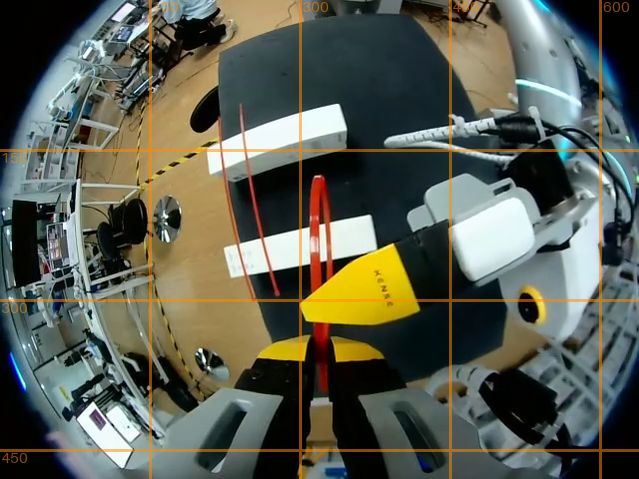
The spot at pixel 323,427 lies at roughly 1.4 m from the camera.
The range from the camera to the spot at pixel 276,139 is 0.3 m.
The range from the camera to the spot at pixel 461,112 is 0.4 m.
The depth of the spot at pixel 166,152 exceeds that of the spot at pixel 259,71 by 0.9 m.
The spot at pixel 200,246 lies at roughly 1.3 m from the camera.
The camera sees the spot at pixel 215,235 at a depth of 1.3 m.
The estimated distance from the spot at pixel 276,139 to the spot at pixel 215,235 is 1.2 m.
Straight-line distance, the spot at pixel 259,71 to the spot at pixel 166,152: 1.5 m.
